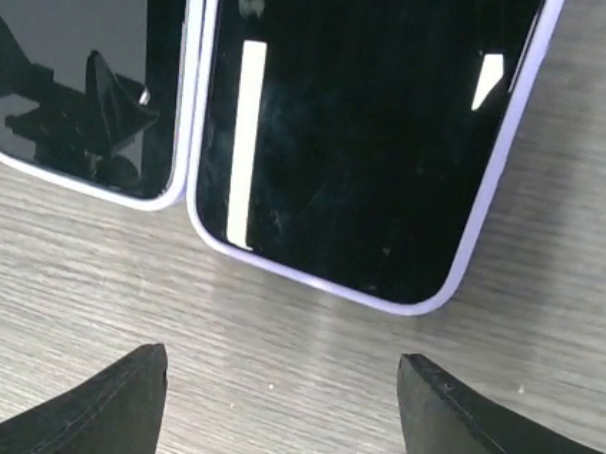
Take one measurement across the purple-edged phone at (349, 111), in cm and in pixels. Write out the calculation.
Real span ≈ 7.1 cm
Edge pixels: (210, 90), (513, 137)
Span in the image = √((513 − 210)² + (137 − 90)²) = 307 px
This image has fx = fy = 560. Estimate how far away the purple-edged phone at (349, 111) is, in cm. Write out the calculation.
Depth = focal length × real span / span in the image = 560 × 7.1 / 307 = 13.0 cm
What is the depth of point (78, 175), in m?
0.162
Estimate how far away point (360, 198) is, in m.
0.133
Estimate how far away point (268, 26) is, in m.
0.125
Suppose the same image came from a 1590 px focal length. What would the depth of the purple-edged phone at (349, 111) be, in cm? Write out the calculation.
Depth = focal length × real span / span in the image = 1590 × 7.1 / 307 = 36.8 cm
